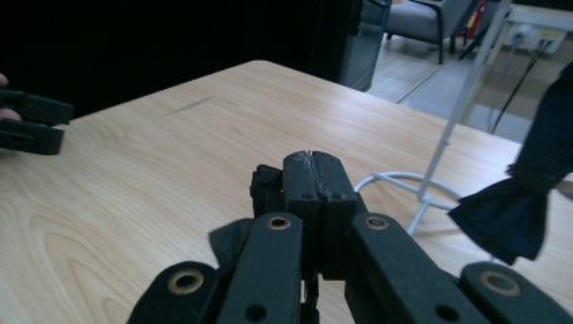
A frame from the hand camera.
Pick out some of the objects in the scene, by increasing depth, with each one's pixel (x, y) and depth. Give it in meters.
- dark blue cloth: [507, 219], 0.176 m
- gray armchair: [433, 22], 2.638 m

